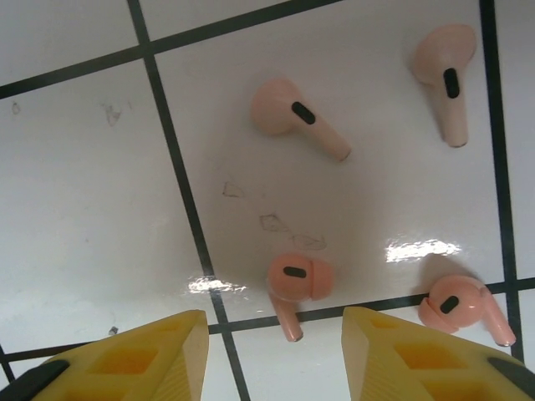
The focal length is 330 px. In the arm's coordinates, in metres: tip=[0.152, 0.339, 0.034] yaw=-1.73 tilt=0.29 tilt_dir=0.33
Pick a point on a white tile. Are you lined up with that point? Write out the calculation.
White tile: pixel (410, 196)
Spot straight below the gripper: (279, 301)
Offset right in the image ≈ 0.041 m
Offset up in the image ≈ 0.033 m
Image right, in the arm's axes = (cos(yaw), sin(yaw)) = (cos(-1.73), sin(-1.73)) = (-0.159, -0.987)
Image up, in the arm's axes = (-sin(yaw), cos(yaw)) = (0.987, -0.159)
Move = offset right × image right + offset up × image up = 0.041 × (-0.159, -0.987) + 0.033 × (0.987, -0.159) = (0.026, -0.046) m
Target = tip + move = (0.152, 0.339) + (0.026, -0.046) = (0.178, 0.293) m
Length of the move = √(0.026² + (-0.046)²) = 0.053 m
Lined up (within 0.02 m)? 0.053 ≥ 0.02, so no
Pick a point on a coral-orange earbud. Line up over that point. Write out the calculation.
Coral-orange earbud: pixel (460, 301)
Spot straight below the gripper: (279, 301)
Offset right in the image ≈ 0.054 m
Offset up in the image ≈ 0.004 m
Image right, in the arm's axes = (cos(yaw), sin(yaw)) = (cos(-1.73), sin(-1.73)) = (-0.159, -0.987)
Image up, in the arm's axes = (-sin(yaw), cos(yaw)) = (0.987, -0.159)
Move = offset right × image right + offset up × image up = 0.054 × (-0.159, -0.987) + 0.004 × (0.987, -0.159) = (-0.005, -0.054) m
Target = tip + move = (0.152, 0.339) + (-0.005, -0.054) = (0.147, 0.285) m
Length of the move = √((-0.005)² + (-0.054)²) = 0.054 m
Lined up to begin with (within 0.02 m)? 0.054 ≥ 0.02, so no
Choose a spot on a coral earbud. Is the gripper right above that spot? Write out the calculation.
Coral earbud: pixel (279, 108)
Spot straight below the gripper: (279, 301)
Offset right in the image ≈ 0.002 m
Offset up in the image ≈ 0.060 m
Image right, in the arm's axes = (cos(yaw), sin(yaw)) = (cos(-1.73), sin(-1.73)) = (-0.159, -0.987)
Image up, in the arm's axes = (-sin(yaw), cos(yaw)) = (0.987, -0.159)
Move = offset right × image right + offset up × image up = 0.002 × (-0.159, -0.987) + 0.060 × (0.987, -0.159) = (0.059, -0.012) m
Target = tip + move = (0.152, 0.339) + (0.059, -0.012) = (0.211, 0.327) m
Length of the move = √(0.059² + (-0.012)²) = 0.060 m
Lined up (within 0.02 m)? 0.060 ≥ 0.02, so no
